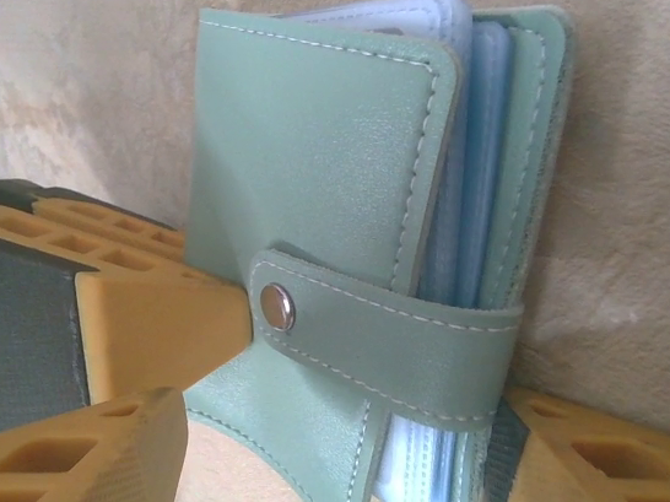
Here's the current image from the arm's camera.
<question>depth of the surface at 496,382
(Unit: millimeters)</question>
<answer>77 millimeters, roughly.</answer>
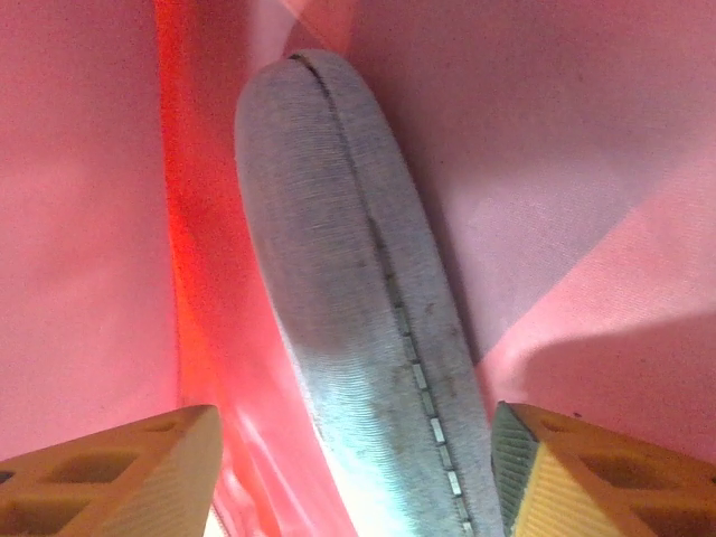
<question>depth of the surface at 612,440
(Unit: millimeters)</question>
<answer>74 millimeters, roughly.</answer>
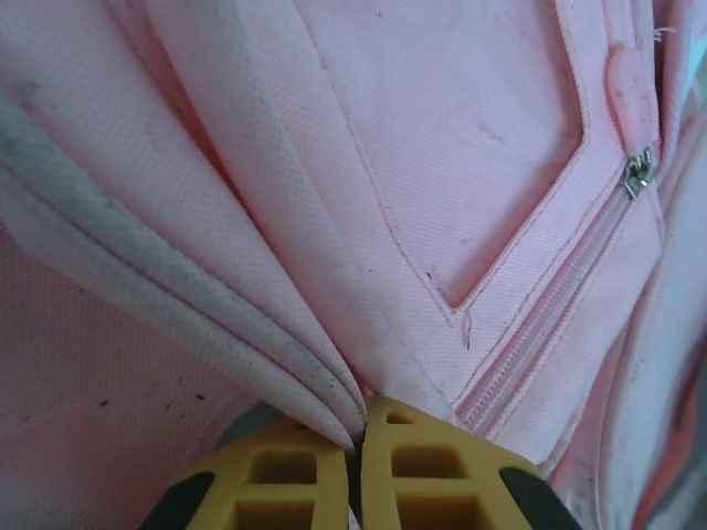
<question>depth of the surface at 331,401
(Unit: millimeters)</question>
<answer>73 millimeters, roughly.</answer>
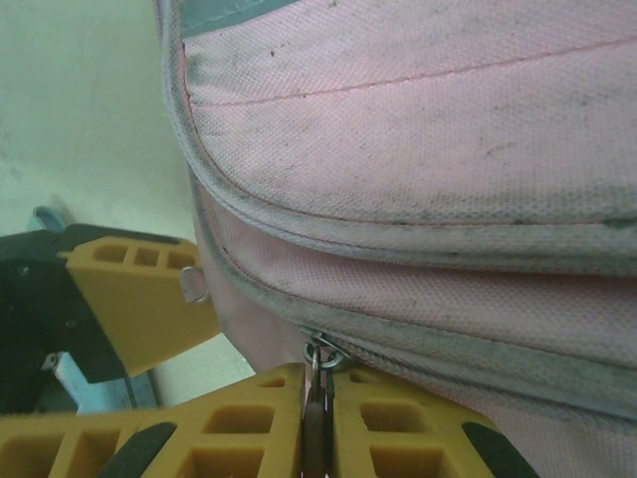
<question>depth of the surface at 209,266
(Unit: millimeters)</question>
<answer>116 millimeters, roughly.</answer>
